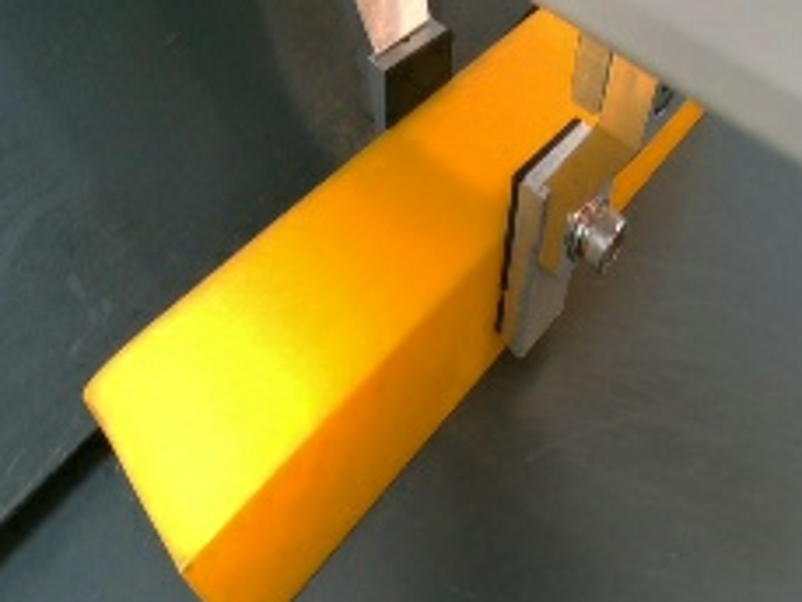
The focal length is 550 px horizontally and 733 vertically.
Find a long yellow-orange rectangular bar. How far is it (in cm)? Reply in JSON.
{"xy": [257, 421], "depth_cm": 9.5}
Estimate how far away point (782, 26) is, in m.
0.046
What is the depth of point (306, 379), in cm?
9.9
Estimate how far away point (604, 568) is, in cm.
12.0
